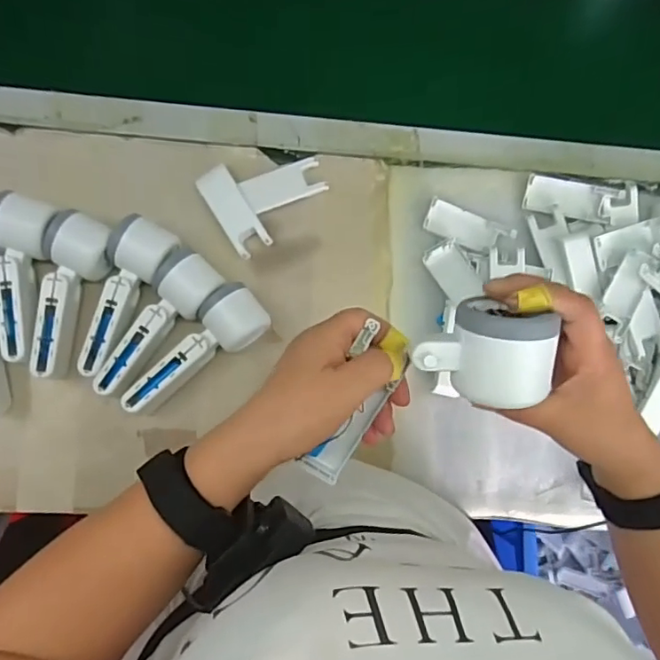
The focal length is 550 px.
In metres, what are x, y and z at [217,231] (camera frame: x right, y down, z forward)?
(-0.123, -0.109, 0.615)

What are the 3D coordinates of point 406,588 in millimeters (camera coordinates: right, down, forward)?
(34, 115, 237)

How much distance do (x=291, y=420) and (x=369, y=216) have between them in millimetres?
374

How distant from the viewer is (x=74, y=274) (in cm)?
57.1

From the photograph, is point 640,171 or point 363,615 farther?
point 640,171

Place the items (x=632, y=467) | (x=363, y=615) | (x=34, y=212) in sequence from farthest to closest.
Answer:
(x=34, y=212) > (x=632, y=467) > (x=363, y=615)

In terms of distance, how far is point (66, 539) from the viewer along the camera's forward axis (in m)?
0.302

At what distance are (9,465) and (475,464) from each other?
0.491 meters

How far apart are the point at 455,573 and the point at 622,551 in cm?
19.8

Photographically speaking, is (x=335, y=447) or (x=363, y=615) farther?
(x=335, y=447)

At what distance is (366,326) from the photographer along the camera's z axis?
343mm

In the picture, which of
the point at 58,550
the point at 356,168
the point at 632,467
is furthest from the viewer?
the point at 356,168

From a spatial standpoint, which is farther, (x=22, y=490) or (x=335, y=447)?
(x=22, y=490)

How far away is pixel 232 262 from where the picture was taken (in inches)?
24.28

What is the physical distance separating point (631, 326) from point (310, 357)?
1.410 feet

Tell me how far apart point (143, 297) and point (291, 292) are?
0.157 metres

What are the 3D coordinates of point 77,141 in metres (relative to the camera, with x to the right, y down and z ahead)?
(-0.267, -0.200, 0.607)

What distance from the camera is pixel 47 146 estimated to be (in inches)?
23.75

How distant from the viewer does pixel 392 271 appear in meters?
0.621

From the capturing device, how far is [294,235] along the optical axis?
61.9 cm

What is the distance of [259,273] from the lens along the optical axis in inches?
24.36

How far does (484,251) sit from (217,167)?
309 millimetres

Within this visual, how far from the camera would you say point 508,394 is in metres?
0.316
